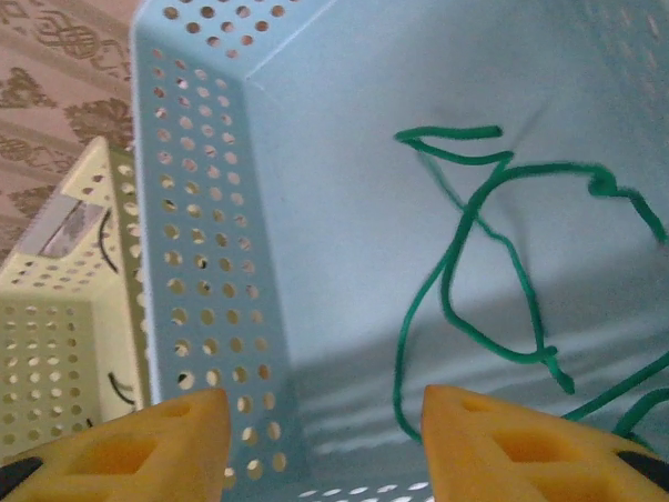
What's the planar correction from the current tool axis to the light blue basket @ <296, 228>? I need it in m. left 0.014 meters, down 0.029 meters
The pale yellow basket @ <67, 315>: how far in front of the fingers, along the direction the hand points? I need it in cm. about 25.5 centimeters
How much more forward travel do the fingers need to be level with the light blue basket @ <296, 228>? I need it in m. about 0.168 meters
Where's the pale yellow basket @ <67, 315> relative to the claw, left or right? left
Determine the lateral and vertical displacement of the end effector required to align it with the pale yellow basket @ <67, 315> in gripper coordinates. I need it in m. left 0.227 meters, down 0.150 meters
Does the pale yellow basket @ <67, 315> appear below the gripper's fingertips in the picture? no
